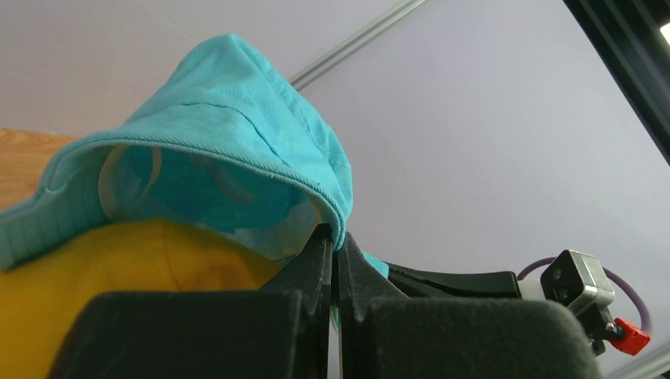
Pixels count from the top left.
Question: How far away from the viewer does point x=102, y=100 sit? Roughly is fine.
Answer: Approx. 49 cm

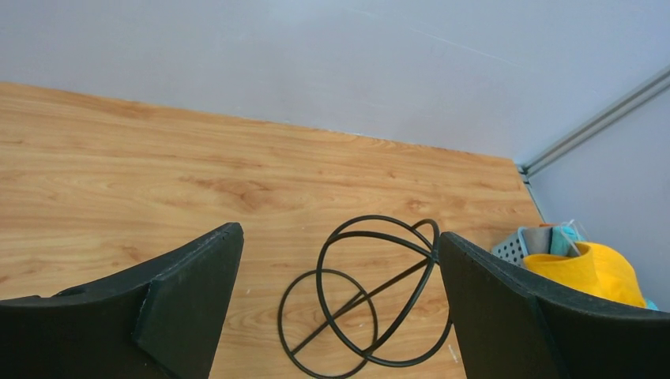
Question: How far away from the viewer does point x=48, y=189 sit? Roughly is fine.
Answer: Approx. 40 cm

